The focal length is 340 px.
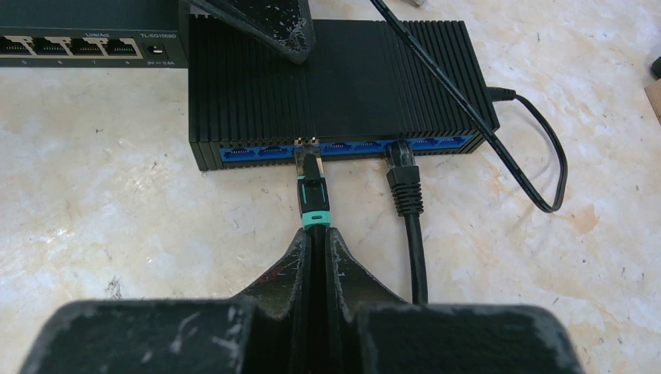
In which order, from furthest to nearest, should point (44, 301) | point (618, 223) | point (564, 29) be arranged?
1. point (564, 29)
2. point (618, 223)
3. point (44, 301)

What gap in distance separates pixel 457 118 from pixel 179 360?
0.505 feet

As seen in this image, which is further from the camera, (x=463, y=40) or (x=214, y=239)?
(x=463, y=40)

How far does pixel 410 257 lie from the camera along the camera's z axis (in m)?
0.15

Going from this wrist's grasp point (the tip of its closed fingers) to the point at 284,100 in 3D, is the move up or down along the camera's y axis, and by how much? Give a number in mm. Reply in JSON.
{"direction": "up", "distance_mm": 58}

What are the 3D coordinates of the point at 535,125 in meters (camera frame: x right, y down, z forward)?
(0.121, -0.038, 0.199)

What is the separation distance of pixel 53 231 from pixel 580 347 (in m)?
0.24

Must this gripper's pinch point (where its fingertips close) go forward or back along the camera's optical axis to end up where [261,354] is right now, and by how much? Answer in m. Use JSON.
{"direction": "back", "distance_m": 0.113}

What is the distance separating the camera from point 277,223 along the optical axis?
0.504 feet

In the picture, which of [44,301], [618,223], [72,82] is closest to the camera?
[44,301]

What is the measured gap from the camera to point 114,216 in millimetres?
143

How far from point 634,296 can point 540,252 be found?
0.176 ft

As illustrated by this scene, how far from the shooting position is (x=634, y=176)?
198 millimetres

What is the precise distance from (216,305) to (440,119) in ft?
0.47

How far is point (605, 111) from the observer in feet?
0.69

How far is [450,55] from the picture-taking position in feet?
0.56

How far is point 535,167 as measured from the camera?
0.618 ft

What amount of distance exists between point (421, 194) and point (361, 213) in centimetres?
2.9

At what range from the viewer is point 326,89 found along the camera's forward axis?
0.15 meters

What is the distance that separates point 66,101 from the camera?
0.512 ft

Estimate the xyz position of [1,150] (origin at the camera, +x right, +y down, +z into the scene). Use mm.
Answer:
(-142, -17, 144)

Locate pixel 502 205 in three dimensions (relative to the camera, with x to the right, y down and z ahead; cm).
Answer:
(9.0, 0.8, 17.6)

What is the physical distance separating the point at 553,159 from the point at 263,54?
16.9 centimetres

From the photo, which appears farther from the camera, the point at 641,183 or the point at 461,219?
the point at 641,183

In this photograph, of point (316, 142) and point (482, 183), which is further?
point (482, 183)

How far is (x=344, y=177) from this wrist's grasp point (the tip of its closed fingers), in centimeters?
3.4

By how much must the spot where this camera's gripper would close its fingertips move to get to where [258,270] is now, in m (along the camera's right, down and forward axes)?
(-0.027, 0.015, -0.004)
